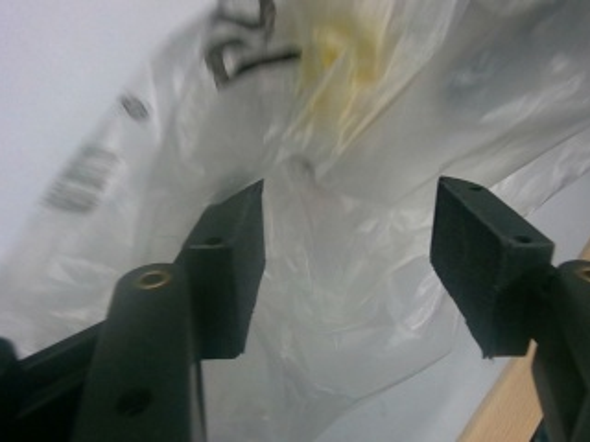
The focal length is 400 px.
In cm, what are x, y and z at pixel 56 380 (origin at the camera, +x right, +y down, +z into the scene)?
(-3.7, 2.5, 6.5)

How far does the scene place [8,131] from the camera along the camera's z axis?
0.780 ft

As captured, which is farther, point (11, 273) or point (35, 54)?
point (35, 54)

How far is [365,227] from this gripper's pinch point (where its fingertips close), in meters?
0.12

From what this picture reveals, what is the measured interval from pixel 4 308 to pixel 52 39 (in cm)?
18.9

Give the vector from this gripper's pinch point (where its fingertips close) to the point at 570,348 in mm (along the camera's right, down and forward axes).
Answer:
(31, 25, -47)

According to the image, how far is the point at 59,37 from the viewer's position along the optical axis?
0.932ft

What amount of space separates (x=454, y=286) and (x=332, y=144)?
15.6cm

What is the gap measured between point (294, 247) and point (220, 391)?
0.08 metres

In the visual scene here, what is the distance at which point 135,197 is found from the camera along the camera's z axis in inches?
8.69

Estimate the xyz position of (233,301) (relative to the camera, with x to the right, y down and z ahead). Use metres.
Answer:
(-0.012, 0.016, 0.080)

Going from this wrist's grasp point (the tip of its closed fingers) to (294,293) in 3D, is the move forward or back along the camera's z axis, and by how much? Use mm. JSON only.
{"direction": "forward", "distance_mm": 101}

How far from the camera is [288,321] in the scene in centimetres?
20.1

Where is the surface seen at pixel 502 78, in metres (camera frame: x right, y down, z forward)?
(0.143, -0.098, 0.264)

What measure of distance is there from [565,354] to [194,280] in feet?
0.22

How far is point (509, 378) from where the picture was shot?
0.668ft

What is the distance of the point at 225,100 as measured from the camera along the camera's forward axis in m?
0.24

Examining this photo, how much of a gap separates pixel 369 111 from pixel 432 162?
0.05 metres

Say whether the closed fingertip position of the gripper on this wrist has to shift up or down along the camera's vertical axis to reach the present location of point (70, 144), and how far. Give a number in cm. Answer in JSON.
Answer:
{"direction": "up", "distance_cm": 3.9}

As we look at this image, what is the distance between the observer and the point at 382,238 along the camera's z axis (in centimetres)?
21.9

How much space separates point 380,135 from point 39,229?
0.630ft

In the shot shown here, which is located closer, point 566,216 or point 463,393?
point 463,393

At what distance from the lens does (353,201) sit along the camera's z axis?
22.6cm

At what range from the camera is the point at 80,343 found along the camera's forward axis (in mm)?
69
